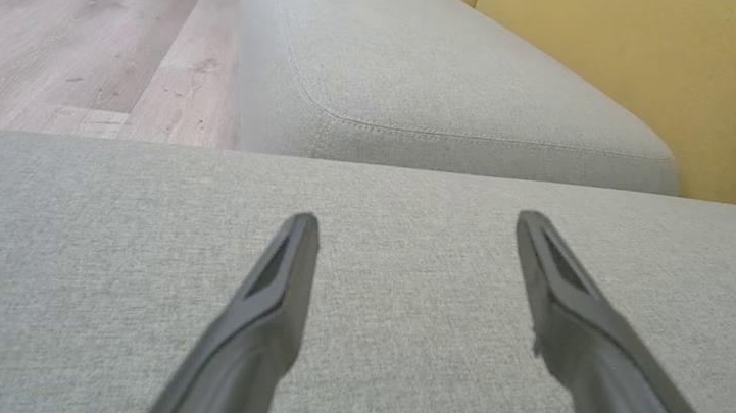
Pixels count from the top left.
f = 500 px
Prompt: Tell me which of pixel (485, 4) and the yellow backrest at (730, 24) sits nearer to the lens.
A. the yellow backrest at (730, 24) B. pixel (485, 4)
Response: A

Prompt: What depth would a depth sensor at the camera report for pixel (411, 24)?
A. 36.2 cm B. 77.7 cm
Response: B

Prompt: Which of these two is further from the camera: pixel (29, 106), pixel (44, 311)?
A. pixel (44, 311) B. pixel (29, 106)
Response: B

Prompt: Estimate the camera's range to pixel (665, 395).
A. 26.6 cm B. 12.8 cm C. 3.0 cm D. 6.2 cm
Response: D

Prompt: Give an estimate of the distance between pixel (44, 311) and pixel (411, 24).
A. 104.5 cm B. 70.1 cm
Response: B

